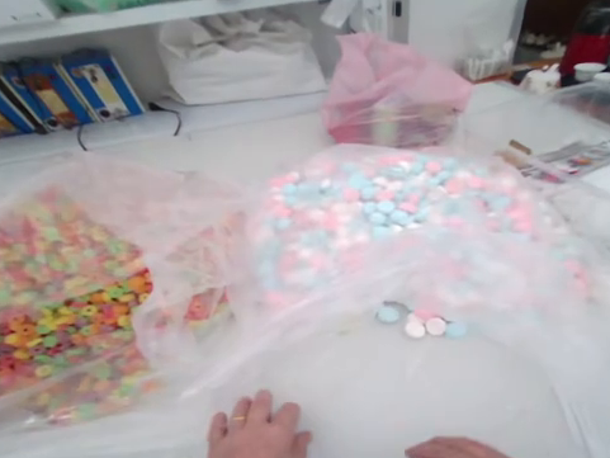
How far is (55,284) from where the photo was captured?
0.53 meters

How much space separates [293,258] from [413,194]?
21.2 cm

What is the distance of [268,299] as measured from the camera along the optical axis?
53.0 cm

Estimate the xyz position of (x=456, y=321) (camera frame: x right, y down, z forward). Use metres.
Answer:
(0.180, 0.145, 0.451)

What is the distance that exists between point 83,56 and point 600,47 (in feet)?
4.72

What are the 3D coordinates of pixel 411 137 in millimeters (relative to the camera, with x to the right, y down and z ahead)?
(218, -242, 840)

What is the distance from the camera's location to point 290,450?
30.5 centimetres

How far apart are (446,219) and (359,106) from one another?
426 millimetres

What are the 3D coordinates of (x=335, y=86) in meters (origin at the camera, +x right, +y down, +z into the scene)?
(0.068, -0.375, 0.877)

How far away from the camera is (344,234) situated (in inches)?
21.60

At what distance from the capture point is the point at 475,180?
59.0 cm

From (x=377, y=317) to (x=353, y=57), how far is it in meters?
0.71

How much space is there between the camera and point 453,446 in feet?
0.92

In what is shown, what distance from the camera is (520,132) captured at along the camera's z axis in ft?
2.37

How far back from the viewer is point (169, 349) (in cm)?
45.0

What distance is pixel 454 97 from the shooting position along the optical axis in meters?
0.76
